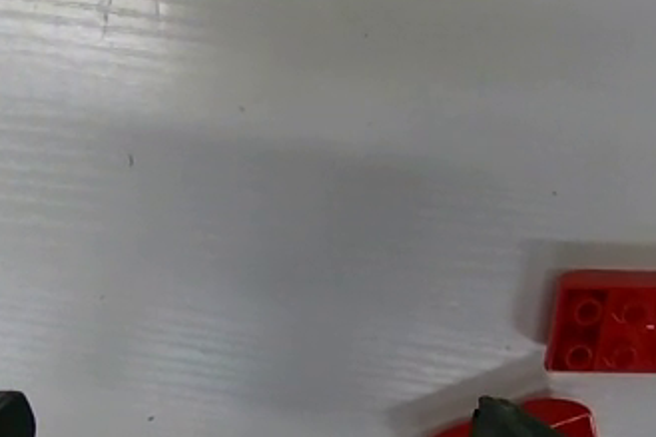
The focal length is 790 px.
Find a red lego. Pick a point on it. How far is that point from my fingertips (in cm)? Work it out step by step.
Where the fingertips would meet: pixel (237, 416), depth ≈ 14.9 cm
Red lego: pixel (625, 322), depth ≈ 25.9 cm
Ahead = object depth - fingertip depth = 25.9 - 14.9 = 11.0 cm
Right of the fingertips ≈ 12.4 cm
Down from the fingertips ≈ -1.9 cm
Distance = sqrt(ahead^2 + right^2 + down^2) = sqrt(11.0^2 + 12.4^2 + (-1.9)^2) = 16.7 cm
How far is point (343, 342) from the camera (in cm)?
27.6
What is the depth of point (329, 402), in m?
0.285
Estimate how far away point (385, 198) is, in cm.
25.8
